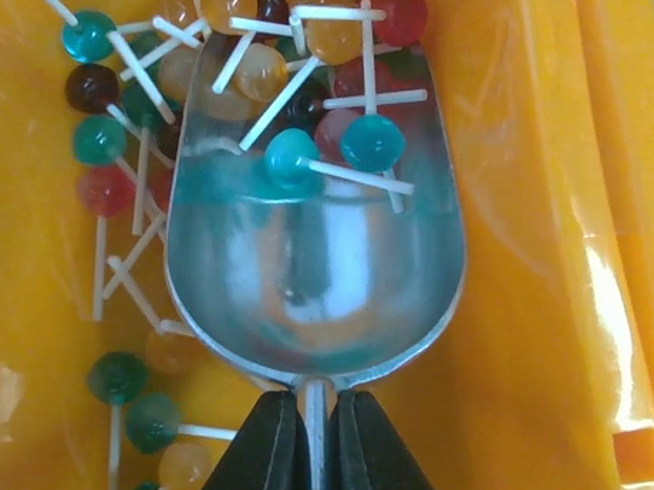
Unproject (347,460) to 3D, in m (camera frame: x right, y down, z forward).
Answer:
(0.003, 0.027, 0.071)

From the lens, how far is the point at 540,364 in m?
0.10

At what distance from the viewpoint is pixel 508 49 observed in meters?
0.09

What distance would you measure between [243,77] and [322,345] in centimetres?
6.9

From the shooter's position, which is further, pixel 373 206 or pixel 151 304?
pixel 151 304

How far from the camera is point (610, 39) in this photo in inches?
3.36

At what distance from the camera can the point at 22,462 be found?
12.9 cm

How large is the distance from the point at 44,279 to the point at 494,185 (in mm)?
115

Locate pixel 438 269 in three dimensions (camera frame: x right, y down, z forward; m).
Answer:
(0.024, 0.005, 0.120)

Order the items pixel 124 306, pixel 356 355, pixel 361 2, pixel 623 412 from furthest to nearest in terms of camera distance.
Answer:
1. pixel 124 306
2. pixel 361 2
3. pixel 356 355
4. pixel 623 412

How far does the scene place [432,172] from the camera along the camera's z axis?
12.9 centimetres

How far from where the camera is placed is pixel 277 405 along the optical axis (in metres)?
0.09

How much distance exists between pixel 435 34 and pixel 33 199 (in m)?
0.11

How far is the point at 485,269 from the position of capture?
11.6cm

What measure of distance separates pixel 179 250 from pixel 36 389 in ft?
0.19

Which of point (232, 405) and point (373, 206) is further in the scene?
point (232, 405)

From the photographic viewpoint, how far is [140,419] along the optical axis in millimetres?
145

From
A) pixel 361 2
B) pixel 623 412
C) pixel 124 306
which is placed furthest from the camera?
pixel 124 306

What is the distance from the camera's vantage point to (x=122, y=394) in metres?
0.14

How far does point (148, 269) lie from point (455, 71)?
97 mm

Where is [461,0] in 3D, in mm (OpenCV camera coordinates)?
(28, -50, 113)

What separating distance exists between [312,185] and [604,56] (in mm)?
67

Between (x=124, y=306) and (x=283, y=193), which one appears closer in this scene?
(x=283, y=193)
